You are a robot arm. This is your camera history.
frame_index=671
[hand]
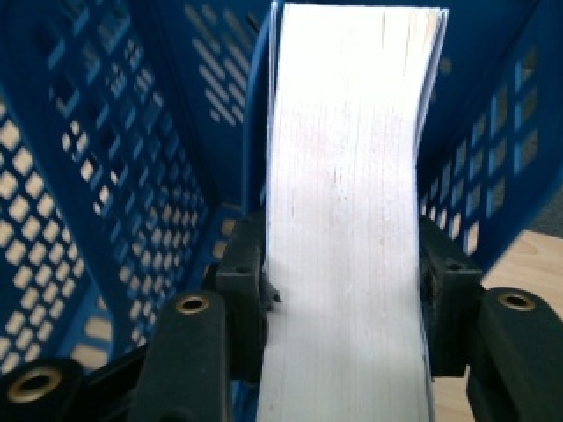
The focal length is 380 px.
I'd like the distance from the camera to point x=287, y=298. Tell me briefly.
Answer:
Around 85 mm.
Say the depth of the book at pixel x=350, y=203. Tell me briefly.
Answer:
Approximately 88 mm.
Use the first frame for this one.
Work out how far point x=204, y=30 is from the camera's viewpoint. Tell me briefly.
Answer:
Roughly 193 mm from the viewpoint.
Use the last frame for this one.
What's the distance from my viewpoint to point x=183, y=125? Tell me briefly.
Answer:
Estimated at 252 mm.
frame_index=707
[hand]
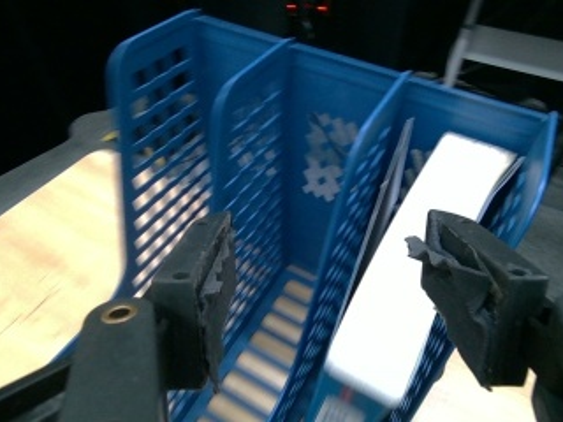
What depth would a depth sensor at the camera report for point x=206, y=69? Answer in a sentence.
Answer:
It's roughly 311 mm from the lens.
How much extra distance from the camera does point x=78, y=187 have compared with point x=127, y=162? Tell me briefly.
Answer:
270 mm.
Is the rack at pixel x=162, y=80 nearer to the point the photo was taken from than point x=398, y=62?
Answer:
yes
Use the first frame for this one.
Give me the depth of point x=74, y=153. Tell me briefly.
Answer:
Around 162 mm.
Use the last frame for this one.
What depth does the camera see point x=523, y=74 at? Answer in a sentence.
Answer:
The depth is 1812 mm.
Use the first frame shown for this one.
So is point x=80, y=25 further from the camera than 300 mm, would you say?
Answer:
no
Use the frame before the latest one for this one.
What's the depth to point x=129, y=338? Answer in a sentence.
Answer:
It's about 245 mm away.
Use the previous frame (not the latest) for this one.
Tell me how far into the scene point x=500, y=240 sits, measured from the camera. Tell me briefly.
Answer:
Maybe 125 mm.
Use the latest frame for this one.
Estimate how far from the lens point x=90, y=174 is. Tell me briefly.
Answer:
568 mm, roughly.
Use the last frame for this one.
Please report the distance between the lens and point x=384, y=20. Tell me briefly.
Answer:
Somewhere near 1496 mm.
